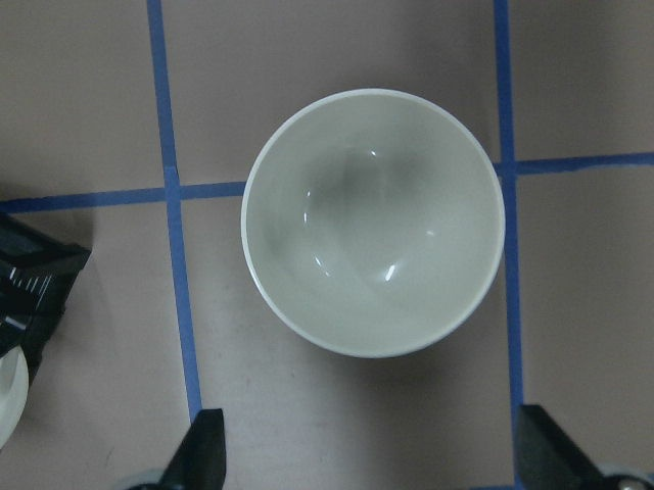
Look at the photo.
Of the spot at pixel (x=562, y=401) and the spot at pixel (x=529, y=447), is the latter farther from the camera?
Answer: no
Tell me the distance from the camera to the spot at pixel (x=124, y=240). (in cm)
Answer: 34.0 centimeters
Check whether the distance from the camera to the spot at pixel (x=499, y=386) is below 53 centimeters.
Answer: yes
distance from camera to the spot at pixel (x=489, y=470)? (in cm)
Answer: 35.9 centimeters
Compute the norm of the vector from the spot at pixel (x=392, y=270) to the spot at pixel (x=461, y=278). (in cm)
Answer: 5.9 centimeters
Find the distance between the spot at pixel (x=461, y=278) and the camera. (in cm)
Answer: 29.4 centimeters
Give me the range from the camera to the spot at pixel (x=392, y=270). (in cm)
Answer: 34.0 centimeters
